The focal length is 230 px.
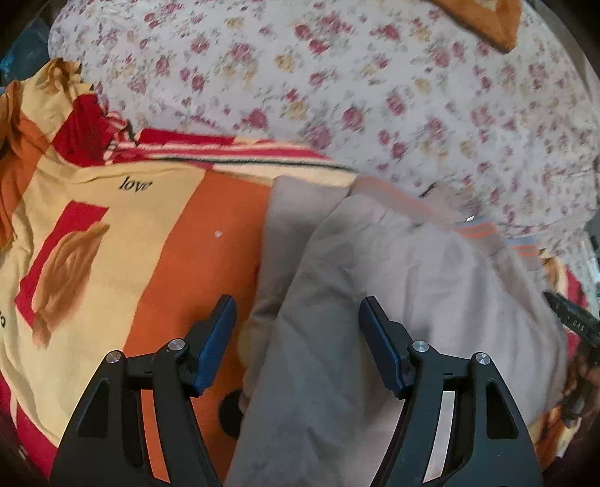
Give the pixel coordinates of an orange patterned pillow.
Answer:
[487,18]

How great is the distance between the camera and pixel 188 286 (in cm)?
15.3

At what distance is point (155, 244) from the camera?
0.16 meters

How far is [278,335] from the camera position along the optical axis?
0.354 feet

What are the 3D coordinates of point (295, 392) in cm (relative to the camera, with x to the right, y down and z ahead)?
(-0.1, 6.5, 8.9)

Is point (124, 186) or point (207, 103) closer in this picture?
point (124, 186)

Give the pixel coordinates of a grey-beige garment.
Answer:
[400, 275]

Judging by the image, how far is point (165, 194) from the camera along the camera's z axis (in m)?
0.20

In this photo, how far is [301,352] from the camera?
10.2cm

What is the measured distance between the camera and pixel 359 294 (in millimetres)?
122

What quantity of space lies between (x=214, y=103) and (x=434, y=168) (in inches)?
11.37

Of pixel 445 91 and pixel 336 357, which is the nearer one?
pixel 336 357

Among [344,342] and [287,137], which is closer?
[344,342]

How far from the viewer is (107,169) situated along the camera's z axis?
20.5 cm

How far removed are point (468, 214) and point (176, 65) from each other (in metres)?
0.46

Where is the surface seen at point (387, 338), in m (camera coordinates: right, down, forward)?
(0.036, 0.037, 0.082)

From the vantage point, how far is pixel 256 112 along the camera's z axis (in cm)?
23.4

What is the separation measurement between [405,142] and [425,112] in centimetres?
5.2

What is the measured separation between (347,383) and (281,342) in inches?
1.50
